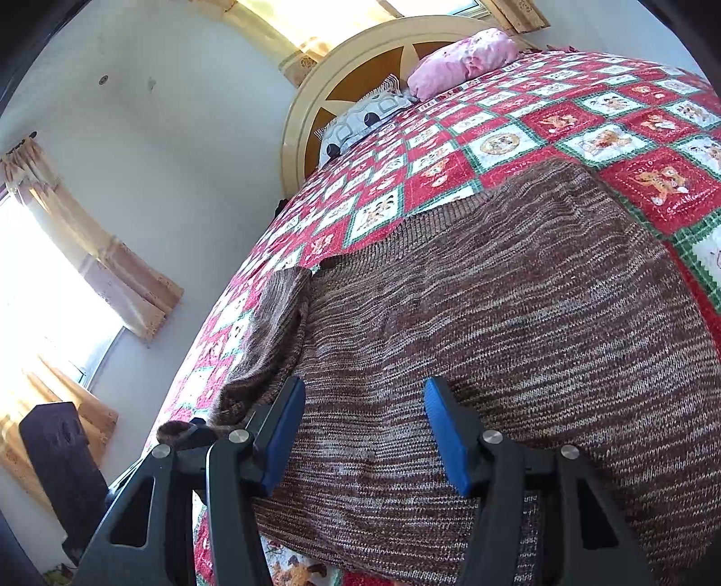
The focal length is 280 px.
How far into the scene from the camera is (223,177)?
1.78 meters

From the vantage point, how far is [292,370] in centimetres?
20.7

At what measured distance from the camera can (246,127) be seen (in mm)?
1462

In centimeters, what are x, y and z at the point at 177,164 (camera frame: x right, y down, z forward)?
(-145.0, -113.9, 158.6)

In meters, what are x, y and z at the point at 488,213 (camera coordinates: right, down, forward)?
(0.082, -0.063, 0.160)

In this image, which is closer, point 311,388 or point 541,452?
point 541,452

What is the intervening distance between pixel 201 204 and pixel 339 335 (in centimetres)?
207.6

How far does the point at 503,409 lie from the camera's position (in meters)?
0.09

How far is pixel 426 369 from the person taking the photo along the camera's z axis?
12.9 centimetres

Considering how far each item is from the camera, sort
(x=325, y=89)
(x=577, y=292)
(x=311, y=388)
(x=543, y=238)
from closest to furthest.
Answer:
1. (x=577, y=292)
2. (x=543, y=238)
3. (x=311, y=388)
4. (x=325, y=89)

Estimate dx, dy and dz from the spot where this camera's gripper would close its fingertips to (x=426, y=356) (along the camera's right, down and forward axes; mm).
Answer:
(30, -14, 4)

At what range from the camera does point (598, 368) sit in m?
0.07

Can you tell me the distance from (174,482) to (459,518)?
0.09 m

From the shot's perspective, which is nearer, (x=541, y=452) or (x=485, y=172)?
(x=541, y=452)

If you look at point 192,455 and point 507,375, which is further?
point 507,375

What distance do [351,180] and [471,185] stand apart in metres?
0.47

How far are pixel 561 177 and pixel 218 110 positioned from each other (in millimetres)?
2129

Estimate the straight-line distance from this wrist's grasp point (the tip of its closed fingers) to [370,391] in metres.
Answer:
0.02

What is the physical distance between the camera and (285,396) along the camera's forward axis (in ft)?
0.33

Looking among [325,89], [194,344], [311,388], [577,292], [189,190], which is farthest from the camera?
[189,190]

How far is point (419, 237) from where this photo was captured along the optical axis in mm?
209

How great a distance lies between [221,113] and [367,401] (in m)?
2.12

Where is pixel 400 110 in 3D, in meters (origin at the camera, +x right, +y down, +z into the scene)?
(0.171, -0.906, 1.009)

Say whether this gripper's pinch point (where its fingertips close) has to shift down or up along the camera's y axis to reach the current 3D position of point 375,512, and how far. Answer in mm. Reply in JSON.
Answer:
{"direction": "down", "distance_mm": 49}

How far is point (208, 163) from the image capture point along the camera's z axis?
1692 mm

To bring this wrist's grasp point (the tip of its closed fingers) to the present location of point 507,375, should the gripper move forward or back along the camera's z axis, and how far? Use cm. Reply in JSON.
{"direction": "back", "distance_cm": 3.2}

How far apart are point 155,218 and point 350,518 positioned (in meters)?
1.99
